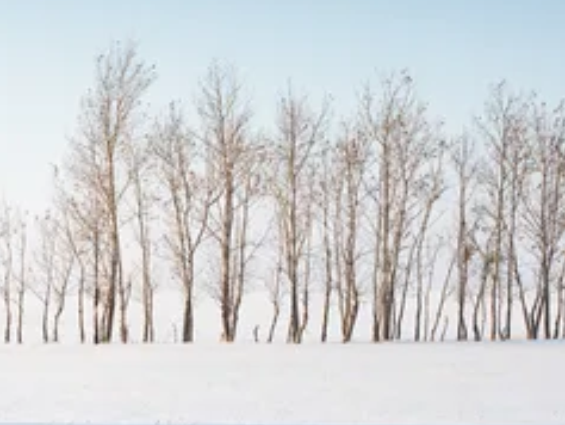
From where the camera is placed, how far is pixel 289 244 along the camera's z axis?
41.2m

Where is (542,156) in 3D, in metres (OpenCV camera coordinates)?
(12.53, -2.82, 46.71)

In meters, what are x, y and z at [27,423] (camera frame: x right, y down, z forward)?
(-4.48, 3.74, 15.13)

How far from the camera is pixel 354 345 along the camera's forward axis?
36475 mm

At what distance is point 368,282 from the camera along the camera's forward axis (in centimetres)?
5399

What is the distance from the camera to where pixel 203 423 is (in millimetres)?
15547

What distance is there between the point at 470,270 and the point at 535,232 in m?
5.92

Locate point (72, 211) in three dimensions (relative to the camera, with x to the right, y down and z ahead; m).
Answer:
(-10.38, -0.01, 42.69)

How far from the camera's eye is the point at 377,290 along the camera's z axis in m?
44.9

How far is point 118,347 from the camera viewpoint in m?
33.7

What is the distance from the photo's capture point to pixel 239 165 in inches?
1566

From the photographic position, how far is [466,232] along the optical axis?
4778 centimetres

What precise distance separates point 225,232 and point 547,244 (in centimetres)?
1685

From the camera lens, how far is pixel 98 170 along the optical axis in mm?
38237
